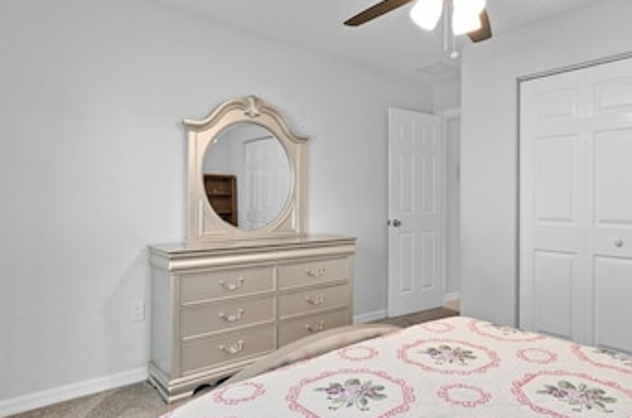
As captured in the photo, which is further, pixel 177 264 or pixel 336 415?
pixel 177 264

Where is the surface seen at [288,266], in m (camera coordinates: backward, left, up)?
(-3.11, 0.15, -0.39)

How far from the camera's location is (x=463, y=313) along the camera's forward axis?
131 inches

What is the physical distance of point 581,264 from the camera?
265 centimetres

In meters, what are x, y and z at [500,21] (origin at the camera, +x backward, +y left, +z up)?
(-2.87, -1.26, 1.26)

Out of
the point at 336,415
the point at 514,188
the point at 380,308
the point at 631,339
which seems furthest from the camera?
the point at 380,308

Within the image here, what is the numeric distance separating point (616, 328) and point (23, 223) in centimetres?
341

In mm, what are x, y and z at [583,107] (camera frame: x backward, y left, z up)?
(-2642, -1716, 646)

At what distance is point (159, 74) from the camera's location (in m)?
3.05

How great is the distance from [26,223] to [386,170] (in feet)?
8.87

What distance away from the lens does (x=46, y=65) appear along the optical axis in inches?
107

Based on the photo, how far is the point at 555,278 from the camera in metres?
2.79

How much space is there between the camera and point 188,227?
3135mm

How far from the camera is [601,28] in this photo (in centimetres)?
250

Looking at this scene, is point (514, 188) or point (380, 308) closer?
point (514, 188)

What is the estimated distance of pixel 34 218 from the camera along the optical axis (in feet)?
8.80

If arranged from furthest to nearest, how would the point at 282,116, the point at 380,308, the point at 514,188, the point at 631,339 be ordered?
1. the point at 380,308
2. the point at 282,116
3. the point at 514,188
4. the point at 631,339

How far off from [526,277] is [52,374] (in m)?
2.93

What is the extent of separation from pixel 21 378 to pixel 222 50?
228 cm

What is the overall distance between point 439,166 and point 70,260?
3249 mm

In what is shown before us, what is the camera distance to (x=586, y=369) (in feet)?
4.24

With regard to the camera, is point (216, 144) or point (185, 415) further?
point (216, 144)

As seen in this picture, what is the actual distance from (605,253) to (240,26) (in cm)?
288
